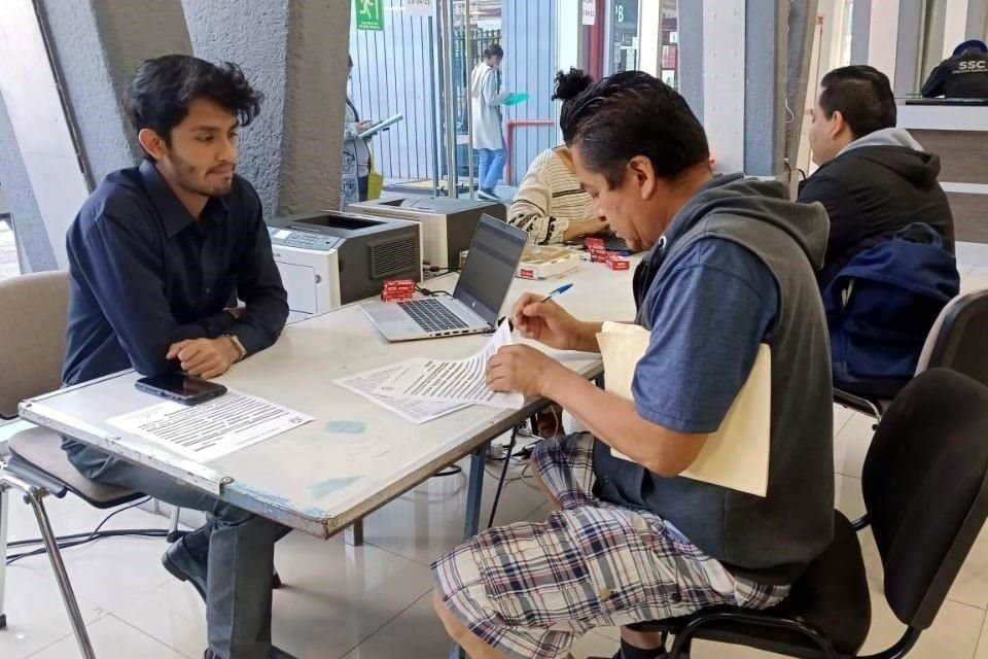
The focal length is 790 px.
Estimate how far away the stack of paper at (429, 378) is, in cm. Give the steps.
Opposite edges: (337, 384), (509, 324)
True span ≈ 34.0 cm
Span in pixels = sqrt((509 - 337)^2 + (384 - 324)^2) = 182 px
Depth = focal length * true span / span in pixels = 790 * 34.0 / 182 = 147.6 cm
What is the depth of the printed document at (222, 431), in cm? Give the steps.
Opposite edges: (108, 422), (312, 418)
True span ≈ 33.9 cm
Span in pixels = sqrt((312 - 108)^2 + (422 - 418)^2) = 204 px
Depth = focal length * true span / span in pixels = 790 * 33.9 / 204 = 131.3 cm
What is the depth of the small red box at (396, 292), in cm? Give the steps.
Opposite edges: (380, 291), (416, 290)
True span ≈ 9.5 cm
Span in pixels = sqrt((416 - 380)^2 + (291 - 290)^2) = 36 px
Depth = focal length * true span / span in pixels = 790 * 9.5 / 36 = 208.5 cm
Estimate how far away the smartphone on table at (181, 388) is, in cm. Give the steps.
Opposite edges: (141, 378), (217, 397)
True span ≈ 14.4 cm
Span in pixels = sqrt((217 - 141)^2 + (397 - 378)^2) = 78 px
Depth = focal length * true span / span in pixels = 790 * 14.4 / 78 = 145.8 cm
